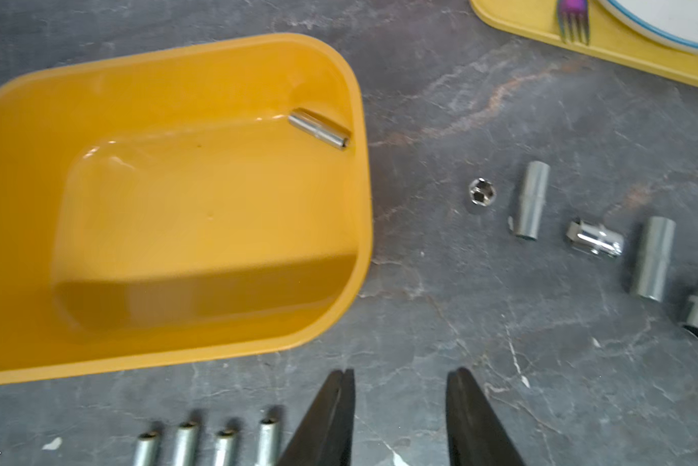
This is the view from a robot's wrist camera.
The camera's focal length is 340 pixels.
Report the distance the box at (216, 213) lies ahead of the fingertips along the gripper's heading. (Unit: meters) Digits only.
0.147
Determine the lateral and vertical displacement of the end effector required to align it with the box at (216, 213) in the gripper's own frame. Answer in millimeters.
left by 132, down by 34
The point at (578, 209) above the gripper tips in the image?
yes
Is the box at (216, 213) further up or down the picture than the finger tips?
up
